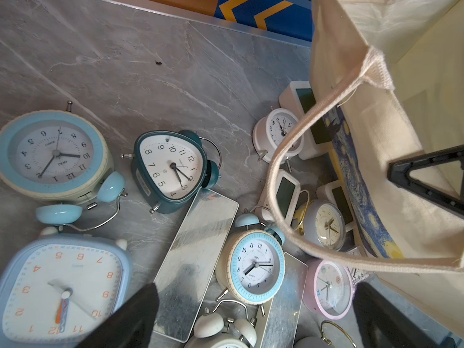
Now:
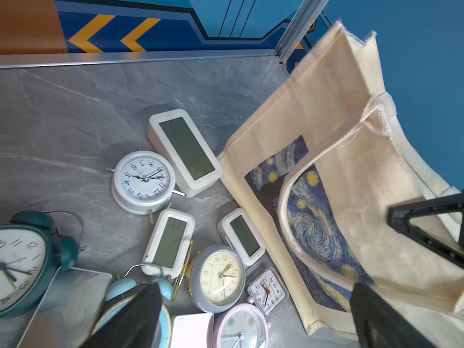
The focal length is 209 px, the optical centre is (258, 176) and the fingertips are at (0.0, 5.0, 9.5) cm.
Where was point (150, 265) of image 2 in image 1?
[267, 210]
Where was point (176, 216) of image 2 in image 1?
[287, 177]
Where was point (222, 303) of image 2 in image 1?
[326, 248]
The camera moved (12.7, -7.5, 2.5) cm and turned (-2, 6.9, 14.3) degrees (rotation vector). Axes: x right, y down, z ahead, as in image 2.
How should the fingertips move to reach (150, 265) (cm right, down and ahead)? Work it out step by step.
Same point in image 1: (267, 210)
Lens distortion: small
Without the rotation = (267, 210) rotated by (2, -6.9, -14.3) degrees = (249, 202)
Disparity in x = 249 − 150 = 99 px
Pixels from centre = 249 − 258 = -9 px
Depth = (focal length × move right − pixels from centre × move ahead) ÷ disparity = (209 × 12.7 − (-9) × 2.5) ÷ 99 = (2654.3 − (-22.5)) ÷ 99 = 2676.8 ÷ 99 = 27.0 cm
Right of the camera ≈ -14.0 cm
Down from the camera ≈ 10.8 cm
Offset = (right, down, depth) − fingertips = (-14.0, 10.8, 27.0) − (0.0, 5.0, 9.5) = (-14.0, 5.8, 17.5) cm
Between the fingers? no
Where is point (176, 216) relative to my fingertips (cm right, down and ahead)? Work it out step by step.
Same point in image 1: (287, 177)
Lens distortion: small
Without the rotation = (287, 177) rotated by (2, -6.9, -14.3) degrees = (260, 166)
Disparity in x = 260 − 176 = 84 px
Pixels from centre = 260 − 258 = 2 px
Depth = (focal length × move right − pixels from centre × move ahead) ÷ disparity = (209 × 12.7 − 2 × 2.5) ÷ 84 = (2654.3 − 5) ÷ 84 = 2649.3 ÷ 84 = 31.5 cm
Right of the camera ≈ -12.5 cm
Down from the camera ≈ 5.5 cm
Offset = (right, down, depth) − fingertips = (-12.5, 5.5, 31.5) − (0.0, 5.0, 9.5) = (-12.5, 0.5, 22.0) cm
Between the fingers? no
